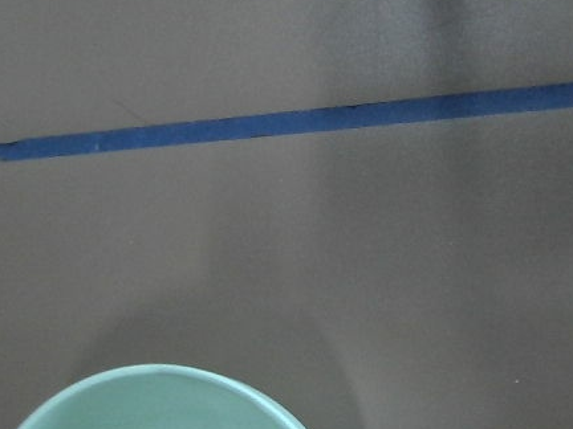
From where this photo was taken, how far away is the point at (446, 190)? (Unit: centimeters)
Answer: About 24.5 cm from the camera.
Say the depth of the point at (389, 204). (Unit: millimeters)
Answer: I'd estimate 251 mm.
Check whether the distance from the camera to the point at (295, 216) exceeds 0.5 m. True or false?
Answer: false
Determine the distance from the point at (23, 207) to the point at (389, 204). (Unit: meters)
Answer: Around 0.170 m.
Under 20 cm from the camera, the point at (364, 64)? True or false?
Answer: false
